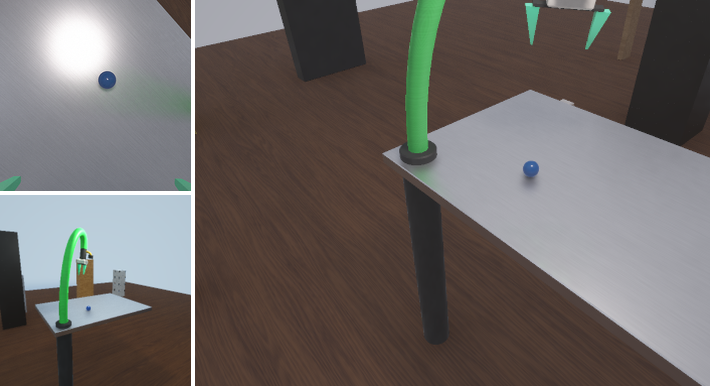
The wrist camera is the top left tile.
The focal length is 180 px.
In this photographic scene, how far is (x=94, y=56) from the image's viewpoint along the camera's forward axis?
1.201ft

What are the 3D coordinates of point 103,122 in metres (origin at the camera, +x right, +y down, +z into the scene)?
(0.018, 0.056, 0.380)

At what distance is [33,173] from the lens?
1.248ft

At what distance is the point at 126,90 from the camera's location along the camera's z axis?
0.377m

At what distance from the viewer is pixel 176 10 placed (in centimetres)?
110.1

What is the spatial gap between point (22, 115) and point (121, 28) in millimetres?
267

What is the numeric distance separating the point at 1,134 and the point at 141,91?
0.302 metres

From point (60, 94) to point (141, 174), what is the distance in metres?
0.249

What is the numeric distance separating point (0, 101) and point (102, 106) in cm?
20.7

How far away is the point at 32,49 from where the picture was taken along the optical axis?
1.172 ft

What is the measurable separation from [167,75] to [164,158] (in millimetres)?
184

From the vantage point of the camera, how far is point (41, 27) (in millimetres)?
355

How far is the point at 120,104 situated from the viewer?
1.242 feet

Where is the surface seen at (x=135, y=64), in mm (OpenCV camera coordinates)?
(85, -65, 373)

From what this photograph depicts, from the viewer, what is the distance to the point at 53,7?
0.353 meters

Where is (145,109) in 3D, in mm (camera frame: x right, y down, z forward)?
(108, 30, 383)

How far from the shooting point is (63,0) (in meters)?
0.353
